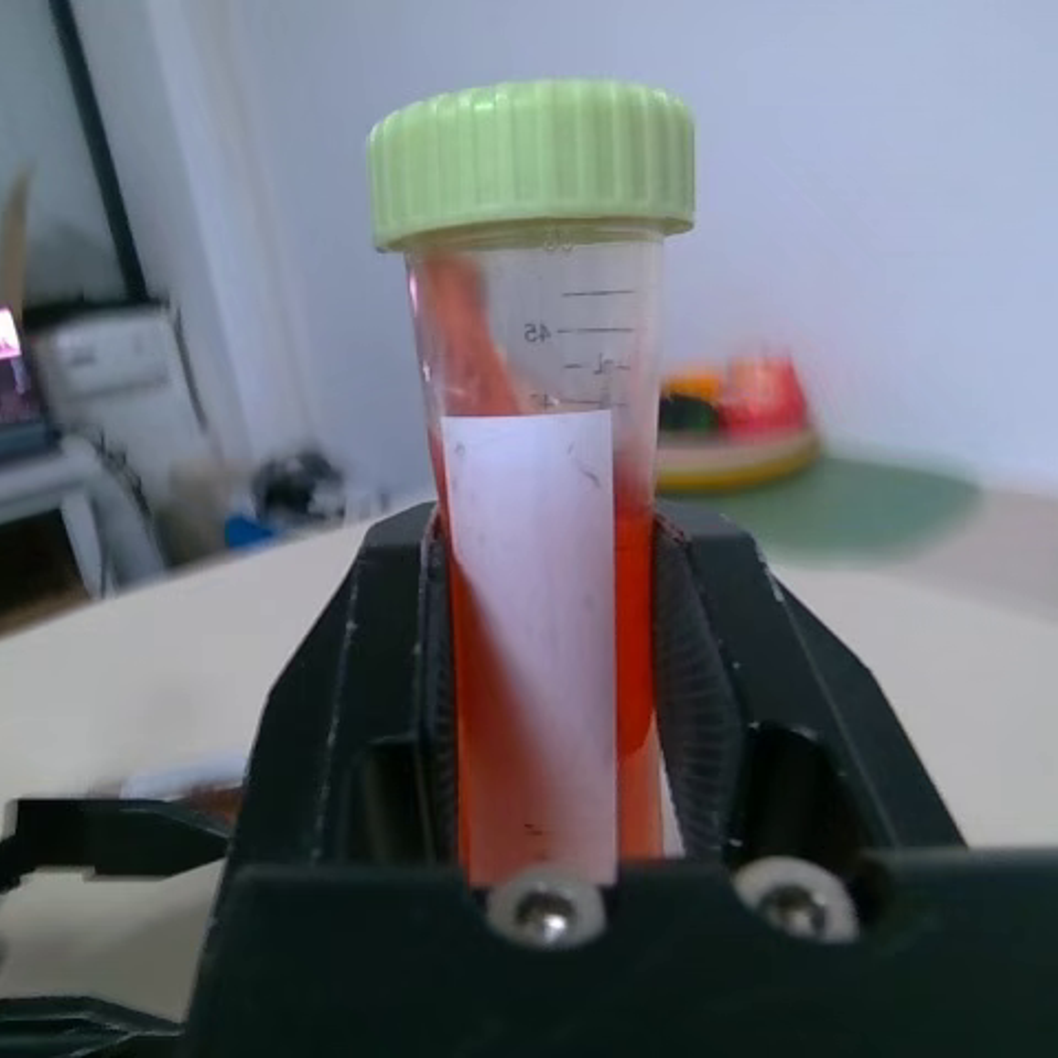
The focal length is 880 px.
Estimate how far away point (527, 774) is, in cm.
9.2
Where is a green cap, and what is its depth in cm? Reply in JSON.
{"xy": [532, 148], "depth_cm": 7.0}
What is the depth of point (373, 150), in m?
0.078
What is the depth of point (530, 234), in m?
0.074
